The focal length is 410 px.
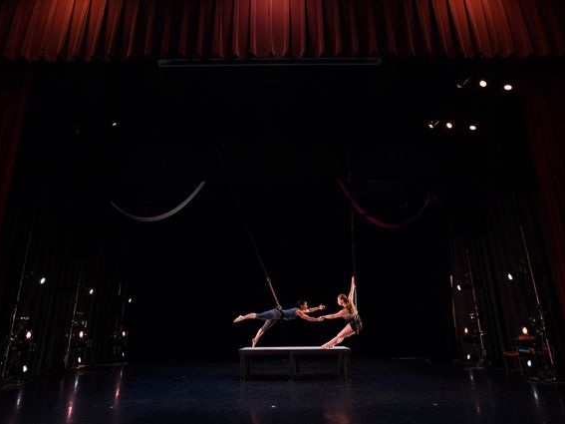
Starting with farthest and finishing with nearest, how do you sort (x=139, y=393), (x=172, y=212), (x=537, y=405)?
(x=172, y=212) > (x=139, y=393) > (x=537, y=405)

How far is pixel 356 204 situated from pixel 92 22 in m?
5.22

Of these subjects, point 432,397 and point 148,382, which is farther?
point 148,382

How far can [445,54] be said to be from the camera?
3.84m

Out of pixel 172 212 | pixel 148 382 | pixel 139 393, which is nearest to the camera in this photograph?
pixel 139 393

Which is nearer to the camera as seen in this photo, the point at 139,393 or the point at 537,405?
the point at 537,405

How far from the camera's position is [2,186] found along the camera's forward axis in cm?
366

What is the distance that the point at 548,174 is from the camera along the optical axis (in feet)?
12.4

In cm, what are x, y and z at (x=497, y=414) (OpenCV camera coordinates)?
(169, 158, 325)

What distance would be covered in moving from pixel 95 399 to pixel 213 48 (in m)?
3.61

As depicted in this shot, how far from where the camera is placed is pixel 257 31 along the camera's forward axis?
3915 millimetres

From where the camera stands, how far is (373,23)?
12.8 ft

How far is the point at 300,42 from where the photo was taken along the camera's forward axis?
3861 millimetres

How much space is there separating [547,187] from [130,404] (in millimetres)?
4337

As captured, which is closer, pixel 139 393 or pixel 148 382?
pixel 139 393

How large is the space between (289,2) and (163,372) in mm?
6047

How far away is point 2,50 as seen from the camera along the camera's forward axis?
3801 mm

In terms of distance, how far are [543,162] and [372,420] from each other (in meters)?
2.75

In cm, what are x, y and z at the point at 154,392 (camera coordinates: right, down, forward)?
(-145, 204, 465)

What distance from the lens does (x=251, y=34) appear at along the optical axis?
3899 mm

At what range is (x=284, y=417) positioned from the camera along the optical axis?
3.20 meters

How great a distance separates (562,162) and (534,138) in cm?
33

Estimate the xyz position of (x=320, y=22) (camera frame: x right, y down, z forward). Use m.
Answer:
(0.36, -1.79, 3.91)
